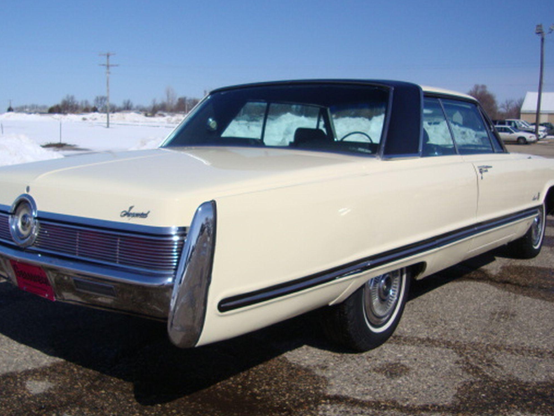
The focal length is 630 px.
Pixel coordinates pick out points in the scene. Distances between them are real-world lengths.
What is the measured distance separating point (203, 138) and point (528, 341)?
2459mm

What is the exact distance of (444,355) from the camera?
3656mm

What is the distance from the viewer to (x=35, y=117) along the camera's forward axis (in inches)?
2864

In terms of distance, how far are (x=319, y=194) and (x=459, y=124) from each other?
90.2 inches

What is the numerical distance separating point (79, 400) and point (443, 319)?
2.51m

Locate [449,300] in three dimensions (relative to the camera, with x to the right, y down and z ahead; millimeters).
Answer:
(1306, 700, 4784)

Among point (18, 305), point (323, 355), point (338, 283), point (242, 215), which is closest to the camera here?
point (242, 215)

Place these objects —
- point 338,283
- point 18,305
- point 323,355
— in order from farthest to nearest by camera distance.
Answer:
1. point 18,305
2. point 323,355
3. point 338,283

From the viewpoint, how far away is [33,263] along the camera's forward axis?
2.78m

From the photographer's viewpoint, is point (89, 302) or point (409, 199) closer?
point (89, 302)

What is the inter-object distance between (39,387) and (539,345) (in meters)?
2.89

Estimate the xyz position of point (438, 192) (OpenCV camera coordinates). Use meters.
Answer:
(0.98, -0.09, 3.85)

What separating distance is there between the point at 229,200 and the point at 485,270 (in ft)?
12.9

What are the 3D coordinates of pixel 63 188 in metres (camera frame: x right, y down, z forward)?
(-0.96, -0.09, 2.79)

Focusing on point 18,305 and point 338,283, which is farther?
point 18,305

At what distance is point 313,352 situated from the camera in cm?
362

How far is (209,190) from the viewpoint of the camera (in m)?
2.56

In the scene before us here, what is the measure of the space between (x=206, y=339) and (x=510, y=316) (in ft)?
9.02

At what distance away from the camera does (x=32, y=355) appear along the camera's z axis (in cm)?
343

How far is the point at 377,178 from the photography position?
11.0ft

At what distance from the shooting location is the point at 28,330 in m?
3.81

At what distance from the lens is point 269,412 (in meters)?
2.86

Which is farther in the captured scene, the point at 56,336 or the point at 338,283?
the point at 56,336
